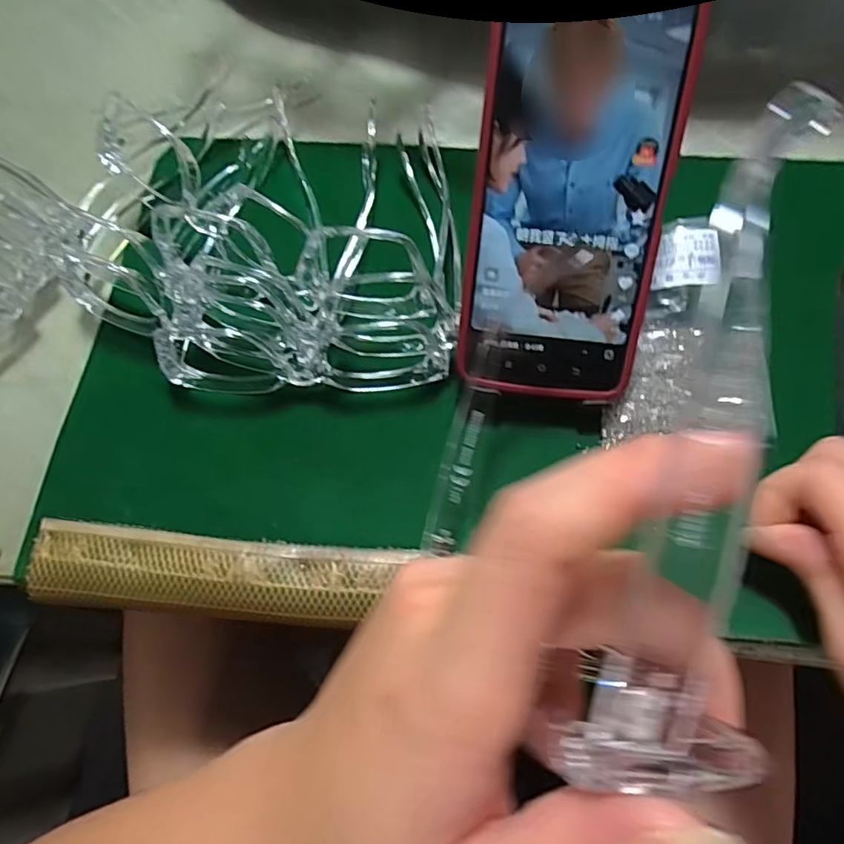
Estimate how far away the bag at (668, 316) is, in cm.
27.4
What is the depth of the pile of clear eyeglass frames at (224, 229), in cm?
30.8
